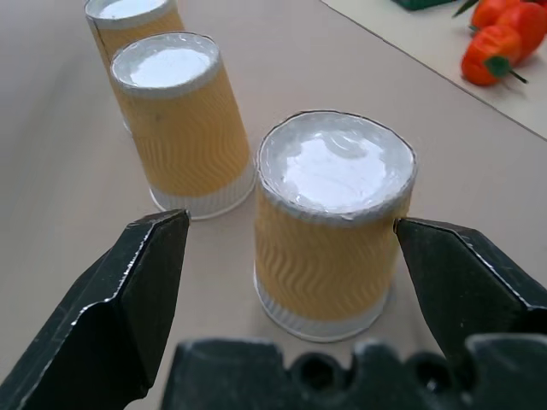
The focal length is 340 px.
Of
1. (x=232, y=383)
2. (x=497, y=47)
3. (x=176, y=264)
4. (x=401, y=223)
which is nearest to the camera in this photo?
(x=232, y=383)

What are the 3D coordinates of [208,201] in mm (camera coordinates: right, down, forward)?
(-37, -2, 201)

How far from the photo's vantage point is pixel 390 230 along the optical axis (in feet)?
0.366

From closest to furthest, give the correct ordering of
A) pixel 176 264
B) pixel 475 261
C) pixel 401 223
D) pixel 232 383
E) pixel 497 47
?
1. pixel 232 383
2. pixel 475 261
3. pixel 176 264
4. pixel 401 223
5. pixel 497 47

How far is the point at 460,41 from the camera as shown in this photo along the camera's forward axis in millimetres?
314

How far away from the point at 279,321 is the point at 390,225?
2.97 inches

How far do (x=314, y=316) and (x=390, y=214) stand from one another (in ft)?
0.190

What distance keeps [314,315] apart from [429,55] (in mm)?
276

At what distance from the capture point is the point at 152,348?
0.070 metres

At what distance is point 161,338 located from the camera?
0.248 ft

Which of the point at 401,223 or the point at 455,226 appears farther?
the point at 401,223

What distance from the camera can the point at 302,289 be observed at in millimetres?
127

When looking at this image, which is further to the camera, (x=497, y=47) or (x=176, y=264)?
(x=497, y=47)

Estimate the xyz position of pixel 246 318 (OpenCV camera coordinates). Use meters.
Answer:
(-0.011, 0.055, 0.163)

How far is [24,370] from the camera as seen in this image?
5.0cm

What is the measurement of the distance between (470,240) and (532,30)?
28.7 centimetres

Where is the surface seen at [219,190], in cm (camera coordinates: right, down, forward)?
(-3.0, -0.8, 19.9)

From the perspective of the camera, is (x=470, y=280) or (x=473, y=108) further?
(x=473, y=108)

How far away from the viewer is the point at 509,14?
10.44 inches

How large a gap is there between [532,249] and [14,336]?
0.877 ft

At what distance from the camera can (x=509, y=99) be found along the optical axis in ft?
0.838

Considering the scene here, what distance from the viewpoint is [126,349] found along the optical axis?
0.063 meters

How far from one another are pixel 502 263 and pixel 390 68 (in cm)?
27.0
